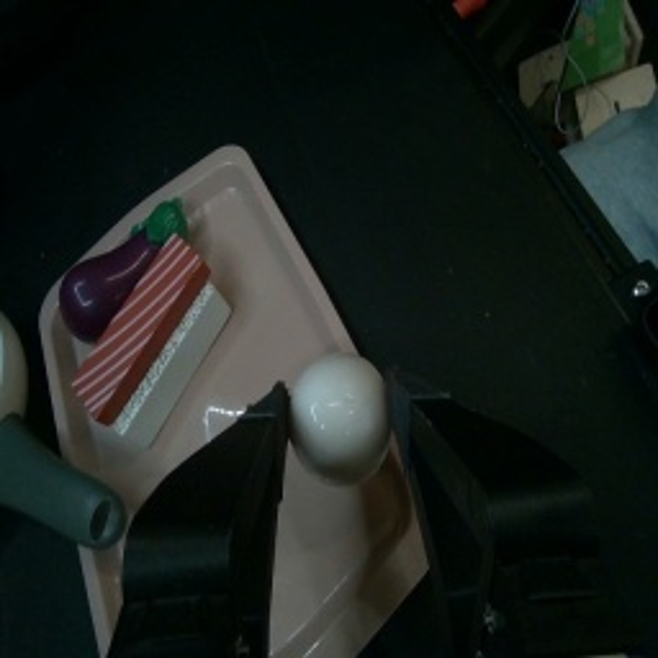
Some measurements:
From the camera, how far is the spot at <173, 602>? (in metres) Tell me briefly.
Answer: The spot at <173, 602> appears at a camera distance of 0.070 m.
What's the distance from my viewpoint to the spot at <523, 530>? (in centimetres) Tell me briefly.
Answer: The spot at <523, 530> is at a depth of 7.1 cm.
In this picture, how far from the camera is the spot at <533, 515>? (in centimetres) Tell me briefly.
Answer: The z-distance from the camera to the spot at <533, 515> is 7.2 cm.
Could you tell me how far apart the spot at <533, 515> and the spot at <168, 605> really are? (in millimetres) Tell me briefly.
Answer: The distance separating the spot at <533, 515> and the spot at <168, 605> is roughly 66 mm.
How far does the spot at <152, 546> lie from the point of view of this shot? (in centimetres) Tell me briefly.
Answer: The distance between the lens and the spot at <152, 546> is 7.0 cm.
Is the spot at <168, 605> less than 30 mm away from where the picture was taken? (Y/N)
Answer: N.
